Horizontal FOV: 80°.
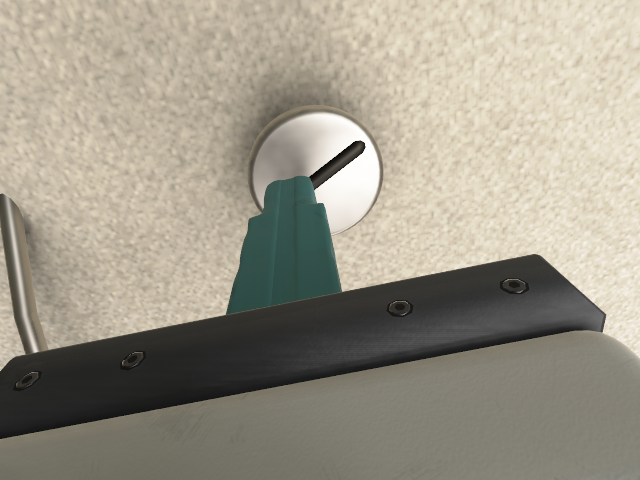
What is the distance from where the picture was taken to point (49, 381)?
0.071 metres

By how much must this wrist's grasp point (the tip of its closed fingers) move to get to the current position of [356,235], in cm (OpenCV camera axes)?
(3.9, 1.5, 8.9)

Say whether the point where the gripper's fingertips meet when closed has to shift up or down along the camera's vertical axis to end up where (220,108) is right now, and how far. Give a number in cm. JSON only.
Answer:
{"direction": "up", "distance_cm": 6.0}

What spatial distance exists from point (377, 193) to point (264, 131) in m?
0.071

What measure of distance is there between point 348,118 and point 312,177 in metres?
0.036

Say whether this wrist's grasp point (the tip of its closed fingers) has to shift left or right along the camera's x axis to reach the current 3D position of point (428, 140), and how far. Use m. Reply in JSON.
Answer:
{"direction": "right", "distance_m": 0.082}

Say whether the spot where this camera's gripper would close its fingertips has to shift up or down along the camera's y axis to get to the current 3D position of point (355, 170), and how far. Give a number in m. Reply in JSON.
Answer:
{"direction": "up", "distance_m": 0.019}

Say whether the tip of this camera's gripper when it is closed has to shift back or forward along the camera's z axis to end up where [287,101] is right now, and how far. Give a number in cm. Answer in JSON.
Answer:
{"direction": "forward", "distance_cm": 4.3}

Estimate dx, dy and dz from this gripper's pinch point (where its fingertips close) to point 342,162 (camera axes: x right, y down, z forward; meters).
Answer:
(0.025, -0.023, 0.019)

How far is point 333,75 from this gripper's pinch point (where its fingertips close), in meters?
0.088

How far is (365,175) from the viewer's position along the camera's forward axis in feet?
0.689

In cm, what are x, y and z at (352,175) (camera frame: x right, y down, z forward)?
(1.8, -3.5, 20.9)

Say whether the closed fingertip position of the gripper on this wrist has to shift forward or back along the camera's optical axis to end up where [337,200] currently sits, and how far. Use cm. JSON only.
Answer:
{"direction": "forward", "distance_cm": 3.2}

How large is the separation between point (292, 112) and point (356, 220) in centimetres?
7.0

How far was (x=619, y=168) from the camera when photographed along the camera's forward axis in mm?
261

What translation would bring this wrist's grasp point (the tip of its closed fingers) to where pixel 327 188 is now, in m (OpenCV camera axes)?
(0.017, -0.010, 0.028)

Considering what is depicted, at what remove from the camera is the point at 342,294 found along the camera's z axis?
7.6 cm

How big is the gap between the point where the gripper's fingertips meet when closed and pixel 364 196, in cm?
5.0

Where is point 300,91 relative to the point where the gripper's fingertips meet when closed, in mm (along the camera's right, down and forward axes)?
(1, -69, 40)

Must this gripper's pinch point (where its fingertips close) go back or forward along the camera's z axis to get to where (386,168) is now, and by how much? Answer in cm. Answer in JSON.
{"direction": "forward", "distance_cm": 6.6}
